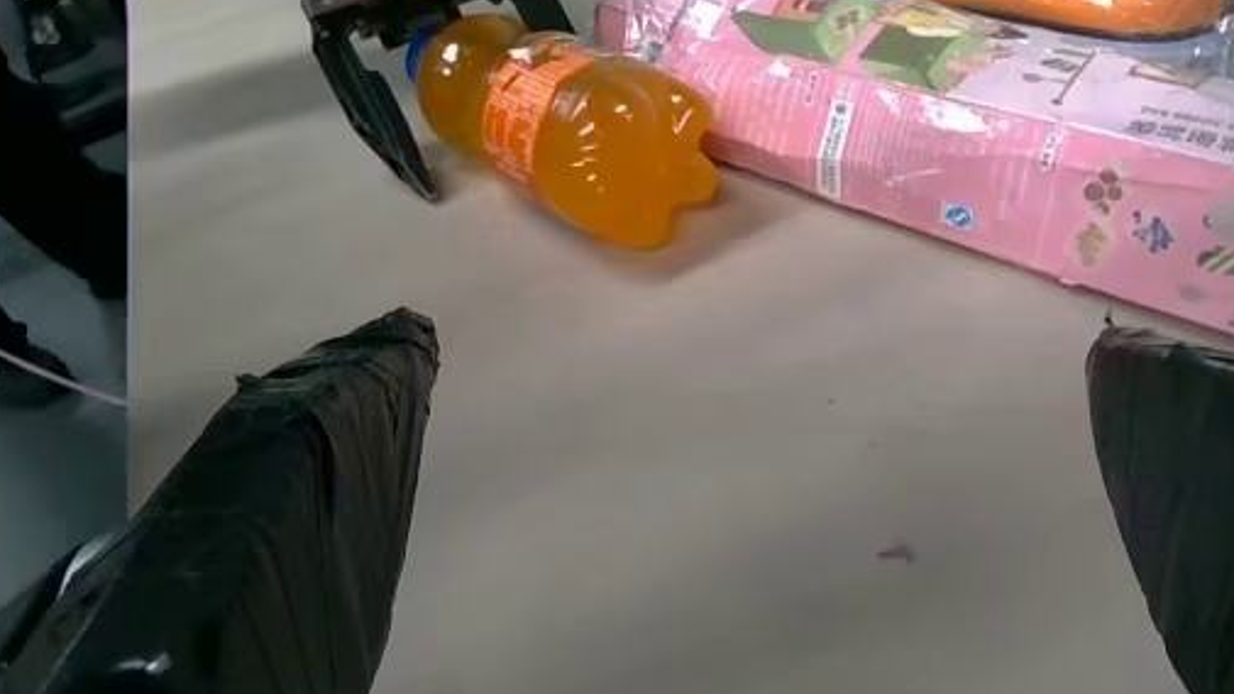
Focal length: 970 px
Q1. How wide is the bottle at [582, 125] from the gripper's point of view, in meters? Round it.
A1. About 0.05 m across.

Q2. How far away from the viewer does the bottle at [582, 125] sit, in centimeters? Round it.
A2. Around 32 cm.

